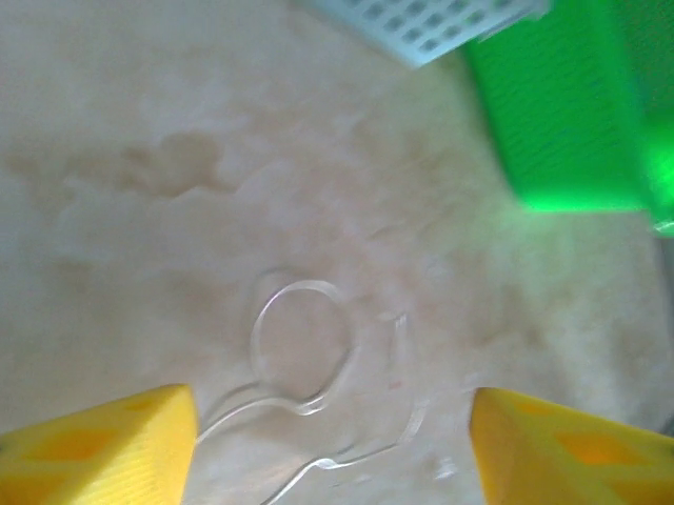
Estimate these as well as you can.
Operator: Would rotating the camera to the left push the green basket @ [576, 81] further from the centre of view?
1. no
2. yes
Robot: 2
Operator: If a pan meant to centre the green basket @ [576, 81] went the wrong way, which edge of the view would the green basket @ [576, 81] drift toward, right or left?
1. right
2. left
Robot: 1
